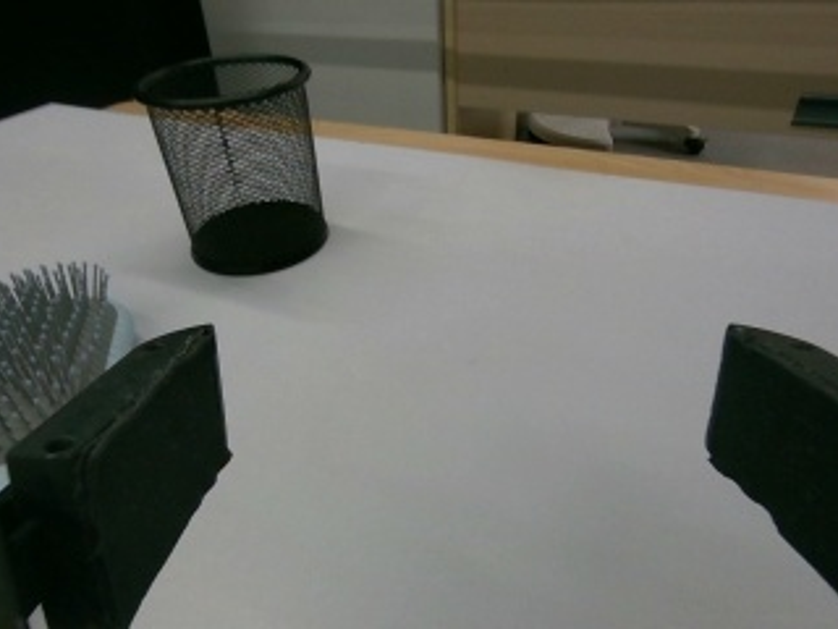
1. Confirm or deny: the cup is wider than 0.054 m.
yep
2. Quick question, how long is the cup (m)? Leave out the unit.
0.123
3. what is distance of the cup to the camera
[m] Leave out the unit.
0.284
